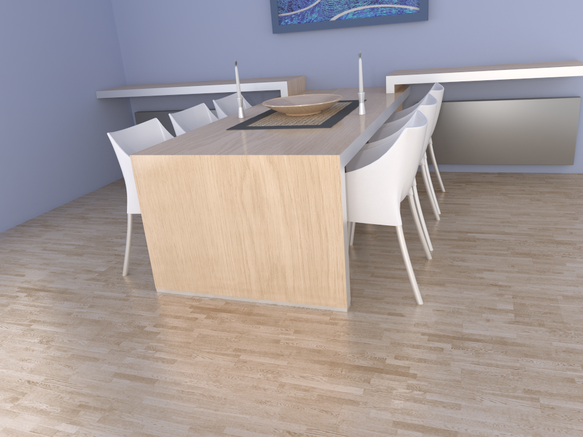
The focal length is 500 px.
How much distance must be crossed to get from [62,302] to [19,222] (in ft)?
5.20

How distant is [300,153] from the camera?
208 centimetres

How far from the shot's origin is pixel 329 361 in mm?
1932

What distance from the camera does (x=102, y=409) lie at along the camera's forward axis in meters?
1.78

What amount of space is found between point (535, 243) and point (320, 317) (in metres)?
1.35

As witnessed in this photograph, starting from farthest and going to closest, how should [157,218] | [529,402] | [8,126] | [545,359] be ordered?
[8,126] → [157,218] → [545,359] → [529,402]

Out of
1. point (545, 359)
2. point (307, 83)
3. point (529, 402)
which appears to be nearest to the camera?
point (529, 402)

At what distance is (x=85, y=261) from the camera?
3.04 metres

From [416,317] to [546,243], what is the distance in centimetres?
107

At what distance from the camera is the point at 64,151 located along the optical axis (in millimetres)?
4206

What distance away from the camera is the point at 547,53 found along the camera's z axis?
3675mm

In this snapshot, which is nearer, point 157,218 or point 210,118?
point 157,218

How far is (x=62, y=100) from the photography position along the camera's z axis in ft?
13.7

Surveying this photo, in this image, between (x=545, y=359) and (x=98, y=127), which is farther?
(x=98, y=127)

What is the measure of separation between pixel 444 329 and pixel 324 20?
286 centimetres

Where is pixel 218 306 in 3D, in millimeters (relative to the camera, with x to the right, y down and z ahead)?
(-345, 418, 2399)

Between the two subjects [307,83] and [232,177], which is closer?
[232,177]

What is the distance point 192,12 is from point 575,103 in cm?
319

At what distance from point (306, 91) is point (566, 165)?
2135mm

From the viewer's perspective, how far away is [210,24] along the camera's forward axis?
443 centimetres

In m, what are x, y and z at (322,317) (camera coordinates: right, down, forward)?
(0.14, 0.44, 2.23)

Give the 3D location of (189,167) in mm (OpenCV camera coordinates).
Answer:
(-455, -231, 2259)

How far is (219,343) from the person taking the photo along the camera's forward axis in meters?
2.11
